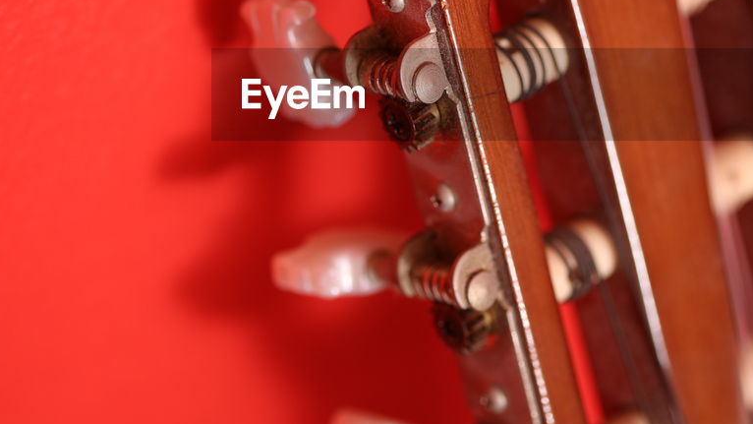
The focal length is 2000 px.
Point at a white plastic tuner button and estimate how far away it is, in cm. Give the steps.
Location: (336, 265)
Opposite edges: (273, 275), (399, 247)
Span in pixels = √((399 − 273)² + (275 − 247)²) = 129 px
Real span ≈ 1.8 cm
Depth = focal length × real span ÷ span in pixels = 2000 × 1.8 ÷ 129 = 27.9 cm
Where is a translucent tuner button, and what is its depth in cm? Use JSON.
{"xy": [291, 51], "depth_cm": 26.9}
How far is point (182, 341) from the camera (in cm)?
30.0
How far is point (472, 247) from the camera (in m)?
0.265
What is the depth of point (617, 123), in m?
0.282
